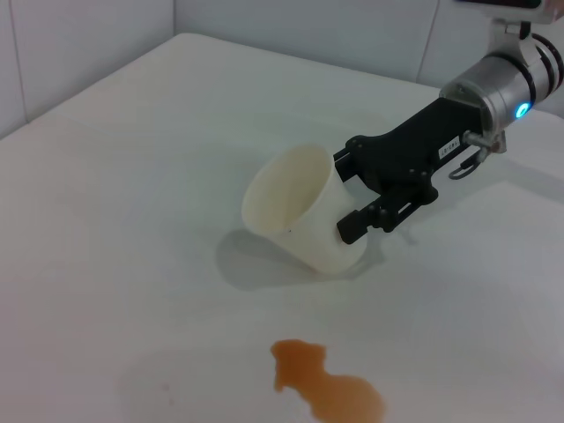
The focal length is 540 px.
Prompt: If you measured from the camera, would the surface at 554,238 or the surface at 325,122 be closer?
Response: the surface at 554,238

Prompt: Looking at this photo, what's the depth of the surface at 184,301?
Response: about 0.372 m

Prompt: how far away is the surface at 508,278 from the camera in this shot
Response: about 0.450 m

